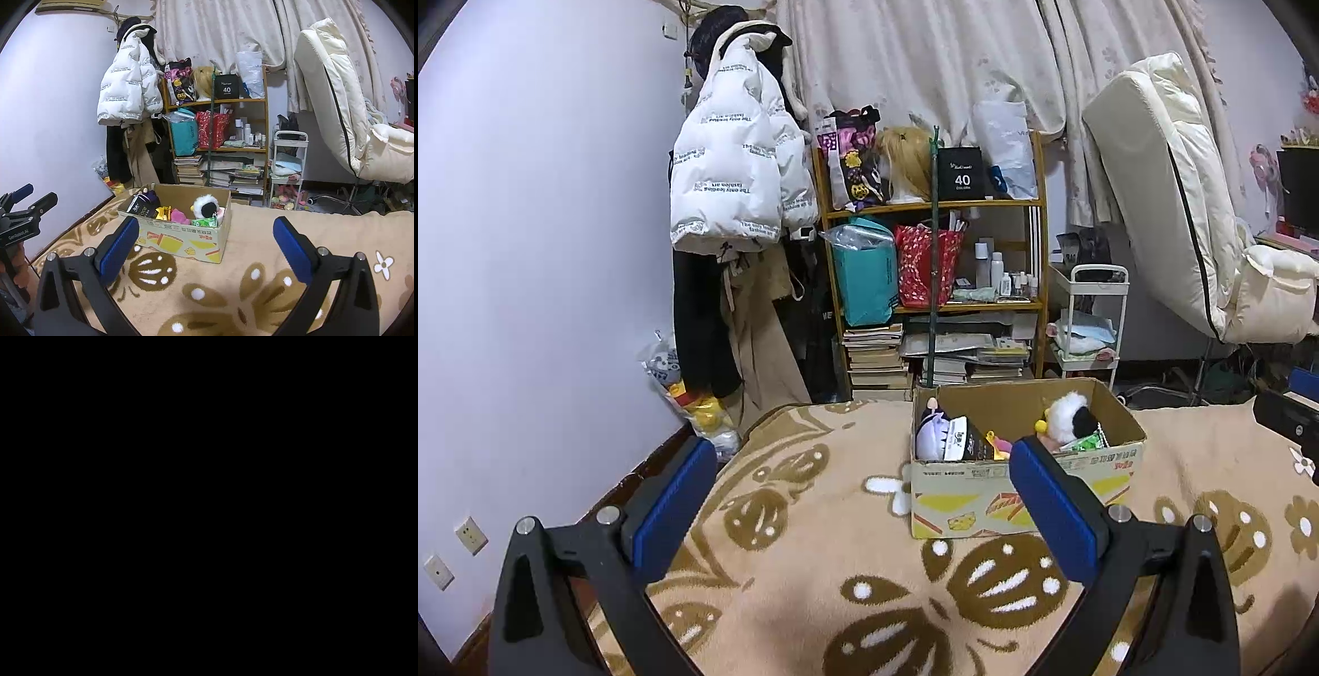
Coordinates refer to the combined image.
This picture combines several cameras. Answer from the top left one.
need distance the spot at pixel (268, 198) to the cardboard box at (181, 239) 95.1 centimetres
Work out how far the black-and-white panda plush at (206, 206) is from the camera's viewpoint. It's 35.3 centimetres away.
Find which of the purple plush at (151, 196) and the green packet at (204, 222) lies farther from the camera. The purple plush is more distant.
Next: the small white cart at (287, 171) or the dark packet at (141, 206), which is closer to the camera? Pretty sure it's the dark packet.
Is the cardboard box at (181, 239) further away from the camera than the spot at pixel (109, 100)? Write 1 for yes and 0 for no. 0
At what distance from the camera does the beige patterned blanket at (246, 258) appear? About 31.1 centimetres.
